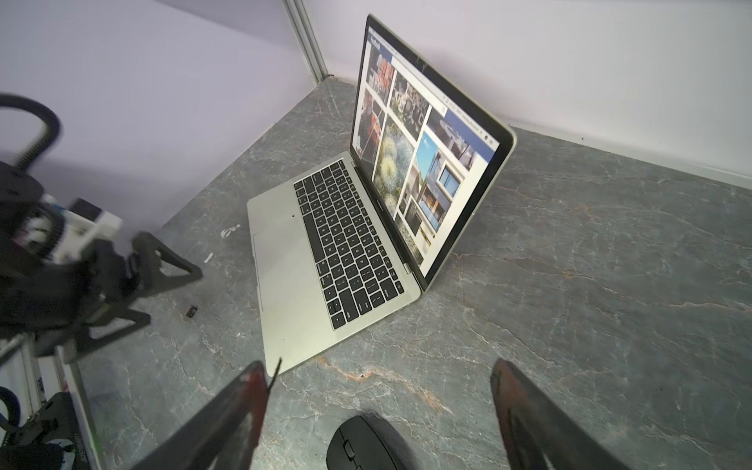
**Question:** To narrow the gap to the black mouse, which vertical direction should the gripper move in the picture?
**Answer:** Down.

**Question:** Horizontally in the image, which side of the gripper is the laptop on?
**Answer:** Left.

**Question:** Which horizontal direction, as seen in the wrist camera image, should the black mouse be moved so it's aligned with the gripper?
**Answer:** Right.

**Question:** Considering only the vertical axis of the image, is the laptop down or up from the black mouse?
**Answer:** Up.

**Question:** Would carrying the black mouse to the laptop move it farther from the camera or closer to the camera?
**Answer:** Farther.

